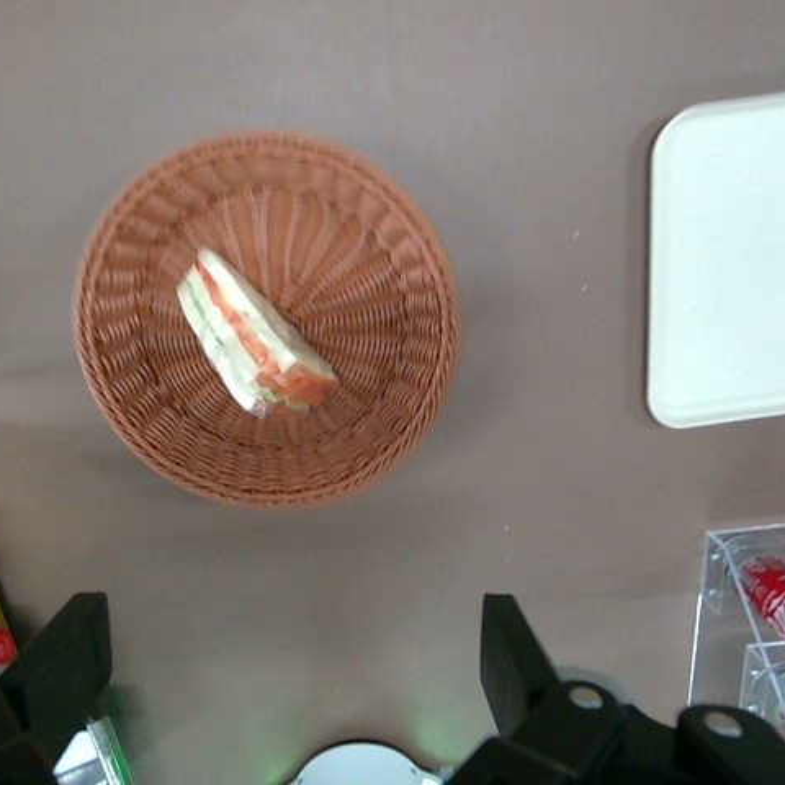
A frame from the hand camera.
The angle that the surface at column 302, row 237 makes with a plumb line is 88 degrees.
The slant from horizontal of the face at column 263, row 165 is 59 degrees.
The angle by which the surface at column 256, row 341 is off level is 53 degrees.
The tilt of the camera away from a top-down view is 19 degrees.
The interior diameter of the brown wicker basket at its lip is 27.4 centimetres.
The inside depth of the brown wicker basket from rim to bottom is 4.3 centimetres.
